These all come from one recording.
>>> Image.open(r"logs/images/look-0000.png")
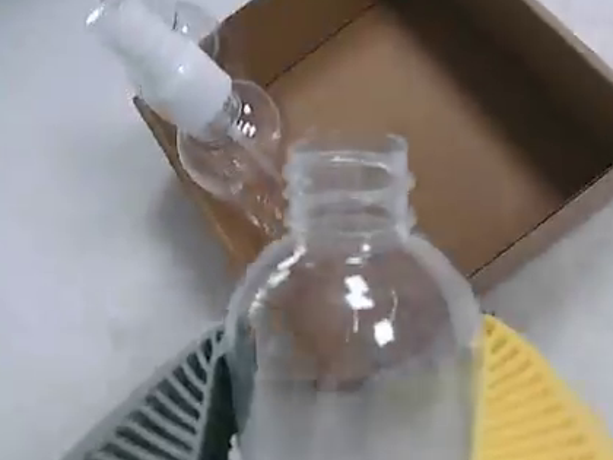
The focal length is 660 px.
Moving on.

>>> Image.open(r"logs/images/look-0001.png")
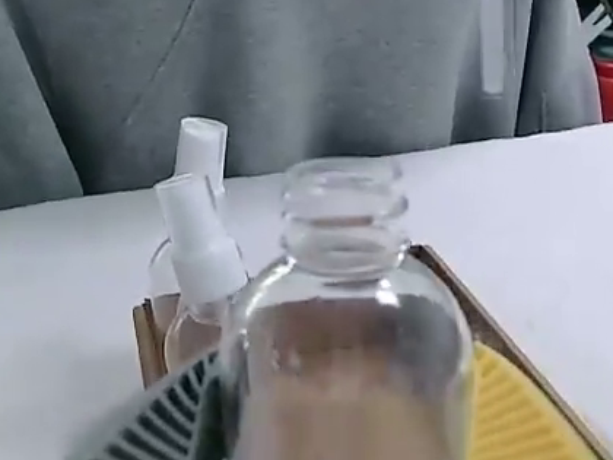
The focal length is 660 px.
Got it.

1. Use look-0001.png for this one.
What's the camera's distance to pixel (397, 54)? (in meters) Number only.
0.453
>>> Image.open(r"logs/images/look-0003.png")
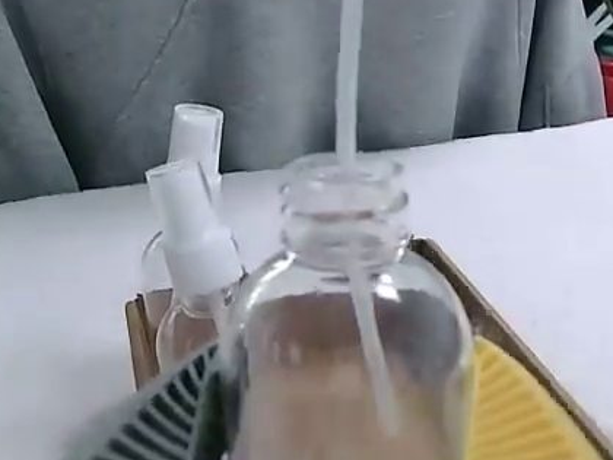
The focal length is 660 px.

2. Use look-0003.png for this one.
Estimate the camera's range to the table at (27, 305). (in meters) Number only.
0.343
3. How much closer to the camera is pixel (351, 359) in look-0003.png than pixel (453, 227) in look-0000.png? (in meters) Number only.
0.177
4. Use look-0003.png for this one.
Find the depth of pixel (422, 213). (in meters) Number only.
0.391
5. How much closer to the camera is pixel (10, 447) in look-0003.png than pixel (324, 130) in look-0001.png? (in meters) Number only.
0.187
